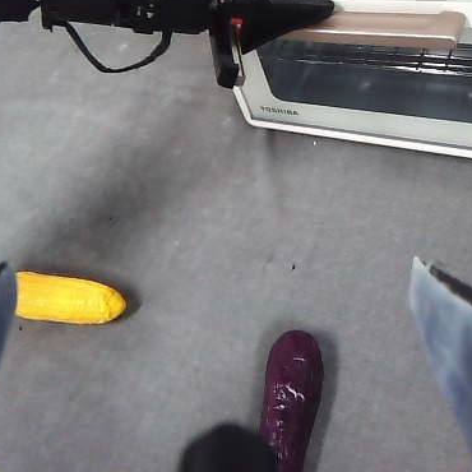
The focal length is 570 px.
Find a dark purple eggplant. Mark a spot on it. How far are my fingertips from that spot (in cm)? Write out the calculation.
Where the fingertips would meet: pixel (221, 276), depth: about 13.4 cm
Dark purple eggplant: pixel (292, 396), depth: about 41.6 cm
Forward = object depth - fingertip depth = 41.6 - 13.4 = 28.2 cm
Right of the fingertips: about 5.1 cm
Down from the fingertips: about 14.1 cm
Distance = sqrt(forward^2 + right^2 + down^2) = sqrt(28.2^2 + 5.1^2 + 14.1^2) = 31.9 cm
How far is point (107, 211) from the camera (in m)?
0.620
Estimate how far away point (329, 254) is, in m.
0.512
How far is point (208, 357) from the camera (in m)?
0.490
